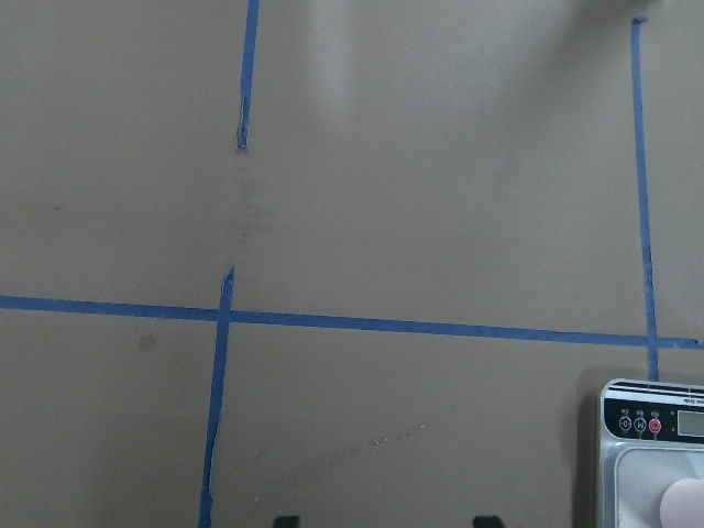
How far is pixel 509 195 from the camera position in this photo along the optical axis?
19.37 inches

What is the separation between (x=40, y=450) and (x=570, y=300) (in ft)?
1.542

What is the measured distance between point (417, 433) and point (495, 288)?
149 mm

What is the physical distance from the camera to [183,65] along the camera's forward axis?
18.21 inches

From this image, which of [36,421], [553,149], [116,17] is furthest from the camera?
[553,149]

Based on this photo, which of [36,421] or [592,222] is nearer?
[36,421]

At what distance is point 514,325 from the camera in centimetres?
47.1

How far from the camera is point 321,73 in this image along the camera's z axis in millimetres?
483

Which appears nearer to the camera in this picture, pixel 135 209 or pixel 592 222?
pixel 135 209

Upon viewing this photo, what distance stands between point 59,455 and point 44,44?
0.348 meters

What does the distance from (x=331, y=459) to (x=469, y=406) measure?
12.9cm

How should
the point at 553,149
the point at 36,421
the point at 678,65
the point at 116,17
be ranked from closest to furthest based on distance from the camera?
the point at 36,421, the point at 116,17, the point at 553,149, the point at 678,65

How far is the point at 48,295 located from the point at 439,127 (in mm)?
374

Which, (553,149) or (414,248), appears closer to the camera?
(414,248)

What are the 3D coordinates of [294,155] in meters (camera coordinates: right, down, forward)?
(-0.053, -0.101, 0.465)

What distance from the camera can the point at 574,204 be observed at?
1.643ft

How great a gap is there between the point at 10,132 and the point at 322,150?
0.265 meters

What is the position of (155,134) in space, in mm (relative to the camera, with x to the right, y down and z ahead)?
(-173, -116, 448)

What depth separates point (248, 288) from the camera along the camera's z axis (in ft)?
1.443

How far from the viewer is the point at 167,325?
0.425 meters

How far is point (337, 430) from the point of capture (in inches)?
17.02

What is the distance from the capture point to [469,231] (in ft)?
1.574

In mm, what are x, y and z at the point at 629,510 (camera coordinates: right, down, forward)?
(231, 203, 424)
